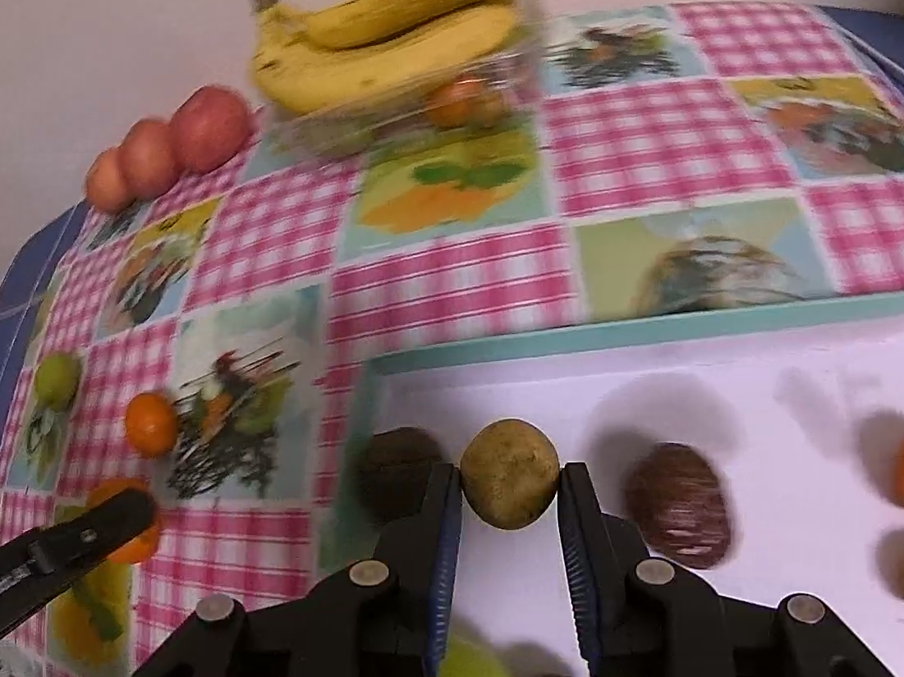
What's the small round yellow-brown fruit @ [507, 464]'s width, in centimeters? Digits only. 2.3
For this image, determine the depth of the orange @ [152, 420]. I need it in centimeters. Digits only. 22.3
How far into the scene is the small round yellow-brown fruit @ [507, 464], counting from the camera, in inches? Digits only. 4.5
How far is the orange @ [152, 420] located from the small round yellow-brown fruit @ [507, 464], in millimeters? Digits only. 221
